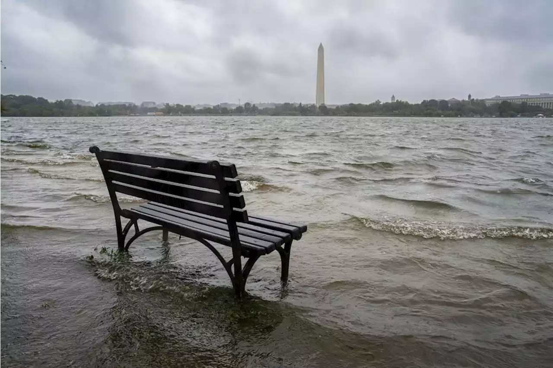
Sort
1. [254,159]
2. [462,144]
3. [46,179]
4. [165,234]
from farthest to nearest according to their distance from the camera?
[462,144], [254,159], [46,179], [165,234]

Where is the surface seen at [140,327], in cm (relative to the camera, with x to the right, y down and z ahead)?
(-109, 114, 315)

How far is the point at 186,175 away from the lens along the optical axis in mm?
3320

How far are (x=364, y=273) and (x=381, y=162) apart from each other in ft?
37.2

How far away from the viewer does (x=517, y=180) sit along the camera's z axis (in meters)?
11.7

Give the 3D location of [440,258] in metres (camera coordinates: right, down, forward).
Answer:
(2.09, 0.95, 5.04)

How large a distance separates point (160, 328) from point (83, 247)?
2.44 metres

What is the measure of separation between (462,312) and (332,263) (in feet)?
5.12

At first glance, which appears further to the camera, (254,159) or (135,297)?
(254,159)

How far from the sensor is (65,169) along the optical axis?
509 inches

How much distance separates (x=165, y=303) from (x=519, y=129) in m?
59.9

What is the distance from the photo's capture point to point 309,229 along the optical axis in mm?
6273

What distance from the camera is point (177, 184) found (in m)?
3.53

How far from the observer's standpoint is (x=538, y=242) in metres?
5.78

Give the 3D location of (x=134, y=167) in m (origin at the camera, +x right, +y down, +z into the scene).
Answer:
(-1.39, -0.16, 3.87)

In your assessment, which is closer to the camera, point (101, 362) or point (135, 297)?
point (101, 362)

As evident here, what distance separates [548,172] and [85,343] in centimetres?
1532

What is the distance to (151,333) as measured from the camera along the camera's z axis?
3066 millimetres

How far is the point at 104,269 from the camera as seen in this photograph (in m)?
4.24

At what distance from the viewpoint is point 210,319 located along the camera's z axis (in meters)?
3.28

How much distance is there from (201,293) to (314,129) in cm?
4329

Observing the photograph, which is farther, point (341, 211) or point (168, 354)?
point (341, 211)

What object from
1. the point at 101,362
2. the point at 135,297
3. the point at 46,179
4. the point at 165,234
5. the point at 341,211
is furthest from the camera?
the point at 46,179
